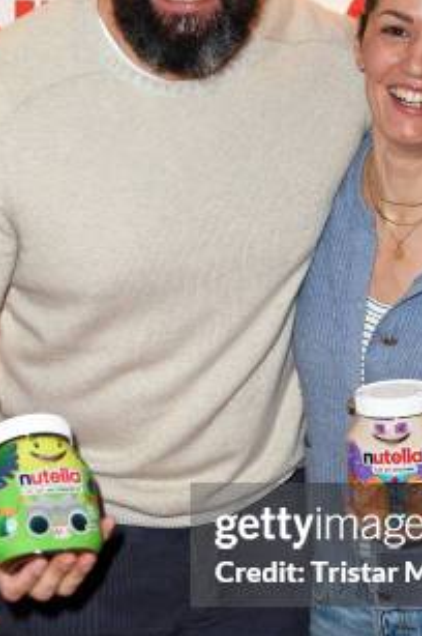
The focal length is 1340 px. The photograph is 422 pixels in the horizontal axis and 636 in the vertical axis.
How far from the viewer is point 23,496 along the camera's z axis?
1.27m

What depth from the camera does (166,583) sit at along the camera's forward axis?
5.30 feet

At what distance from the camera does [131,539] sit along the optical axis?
160 cm

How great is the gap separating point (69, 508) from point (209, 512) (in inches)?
14.4

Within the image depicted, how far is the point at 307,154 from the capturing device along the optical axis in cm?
155

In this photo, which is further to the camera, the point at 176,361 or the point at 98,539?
the point at 176,361

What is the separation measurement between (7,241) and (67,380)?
0.18m

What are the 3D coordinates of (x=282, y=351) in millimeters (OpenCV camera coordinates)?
(85, 40, 1595)

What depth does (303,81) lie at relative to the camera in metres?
1.60

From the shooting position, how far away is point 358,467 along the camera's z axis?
129 centimetres

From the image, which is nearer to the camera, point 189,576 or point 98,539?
point 98,539

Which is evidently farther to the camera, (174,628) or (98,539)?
(174,628)

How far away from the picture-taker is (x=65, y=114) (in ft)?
4.88

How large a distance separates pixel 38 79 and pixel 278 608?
2.26 feet

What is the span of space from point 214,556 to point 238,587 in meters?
0.05

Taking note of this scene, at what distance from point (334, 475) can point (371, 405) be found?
0.76ft

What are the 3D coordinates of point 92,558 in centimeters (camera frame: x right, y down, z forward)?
(-11, 23, 129)

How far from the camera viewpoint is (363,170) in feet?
5.13

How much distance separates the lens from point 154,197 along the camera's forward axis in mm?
1494

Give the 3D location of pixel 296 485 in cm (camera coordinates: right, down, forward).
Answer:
(11, 21, 168)

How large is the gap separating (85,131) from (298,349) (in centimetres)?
34
